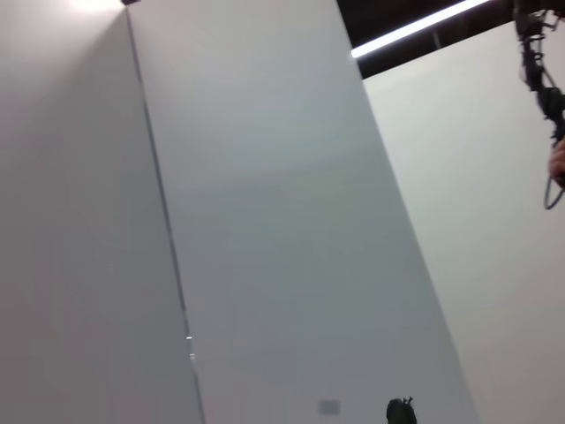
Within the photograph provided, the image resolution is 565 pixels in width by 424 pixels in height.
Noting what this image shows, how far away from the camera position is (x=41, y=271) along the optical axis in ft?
2.10

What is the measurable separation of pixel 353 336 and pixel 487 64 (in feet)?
6.11

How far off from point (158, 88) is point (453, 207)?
146.2 centimetres

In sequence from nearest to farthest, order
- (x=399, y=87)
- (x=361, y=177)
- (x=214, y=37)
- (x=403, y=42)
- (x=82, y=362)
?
1. (x=82, y=362)
2. (x=361, y=177)
3. (x=214, y=37)
4. (x=399, y=87)
5. (x=403, y=42)

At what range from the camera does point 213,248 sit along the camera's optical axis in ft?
3.10

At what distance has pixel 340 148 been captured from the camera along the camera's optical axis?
91.6 cm

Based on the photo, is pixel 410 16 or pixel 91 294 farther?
pixel 410 16

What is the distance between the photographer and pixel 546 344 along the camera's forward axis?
1.92 metres

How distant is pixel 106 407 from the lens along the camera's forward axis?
67.2cm

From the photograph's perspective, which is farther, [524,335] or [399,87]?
[399,87]

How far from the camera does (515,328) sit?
1967mm

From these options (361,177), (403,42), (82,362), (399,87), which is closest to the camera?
(82,362)

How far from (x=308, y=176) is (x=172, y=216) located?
26.4 cm

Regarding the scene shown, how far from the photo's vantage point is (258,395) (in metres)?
0.85

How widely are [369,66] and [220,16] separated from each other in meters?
2.59

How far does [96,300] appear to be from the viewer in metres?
0.73

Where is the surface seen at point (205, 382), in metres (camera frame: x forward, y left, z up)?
(0.880, 0.116, -0.273)

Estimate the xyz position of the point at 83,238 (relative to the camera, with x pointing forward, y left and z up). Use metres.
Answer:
(0.749, 0.267, -0.034)

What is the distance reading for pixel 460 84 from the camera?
91.25 inches

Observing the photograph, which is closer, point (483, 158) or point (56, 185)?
point (56, 185)

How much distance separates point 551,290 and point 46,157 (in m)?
1.82

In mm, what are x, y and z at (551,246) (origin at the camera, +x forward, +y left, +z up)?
(2003, -1012, -116)

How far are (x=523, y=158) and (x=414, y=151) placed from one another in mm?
420
